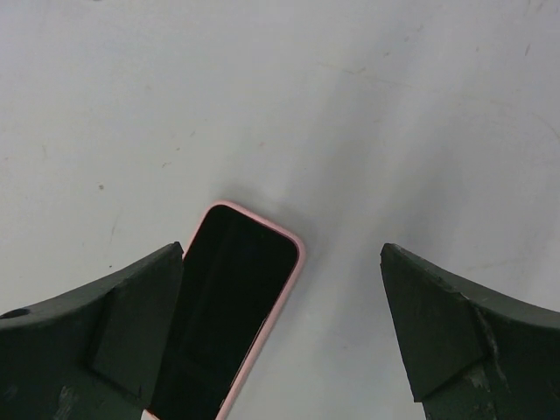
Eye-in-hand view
Query: Estimate how far from the lens the spot at pixel (x=427, y=171) is. Give it in inches. Roughly is fine. Digits only.
Result: 8
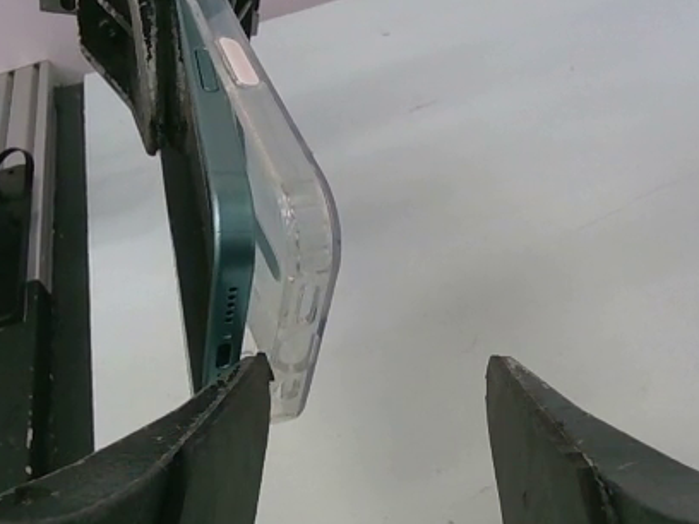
Query: Estimate how far from the lens the spot at pixel (x=336, y=427) is. Give it in inches. Roughly is fine. Digits only.
Result: 16
